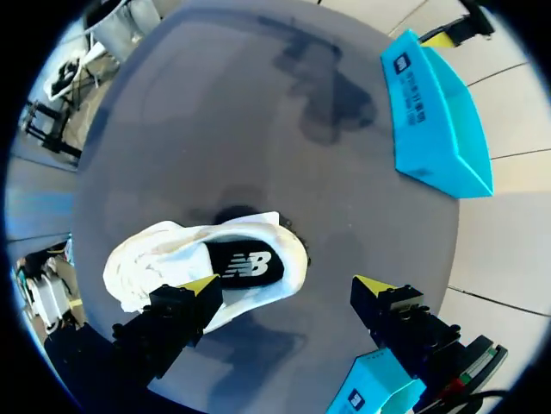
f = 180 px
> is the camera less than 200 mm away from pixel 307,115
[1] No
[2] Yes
1
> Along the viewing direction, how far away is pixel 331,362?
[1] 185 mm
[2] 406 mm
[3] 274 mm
3
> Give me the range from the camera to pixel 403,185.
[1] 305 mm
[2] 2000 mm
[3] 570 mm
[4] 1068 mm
1
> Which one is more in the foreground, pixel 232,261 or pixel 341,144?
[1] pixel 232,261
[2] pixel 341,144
1
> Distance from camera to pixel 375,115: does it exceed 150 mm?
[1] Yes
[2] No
1
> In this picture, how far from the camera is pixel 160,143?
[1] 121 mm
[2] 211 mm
2
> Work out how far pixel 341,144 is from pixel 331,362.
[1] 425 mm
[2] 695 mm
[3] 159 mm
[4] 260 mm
1
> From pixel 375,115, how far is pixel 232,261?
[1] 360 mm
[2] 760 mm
1
